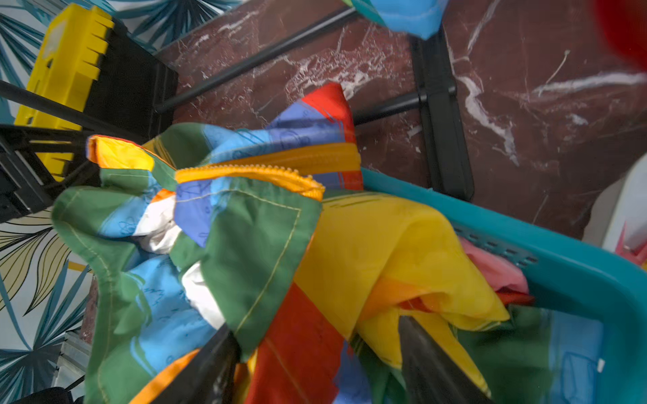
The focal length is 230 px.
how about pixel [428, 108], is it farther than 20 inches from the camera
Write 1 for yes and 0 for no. 0
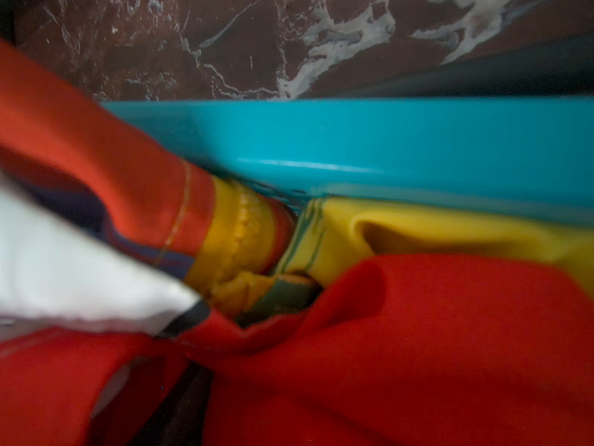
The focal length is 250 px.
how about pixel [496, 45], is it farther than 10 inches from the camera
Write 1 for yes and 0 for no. 0
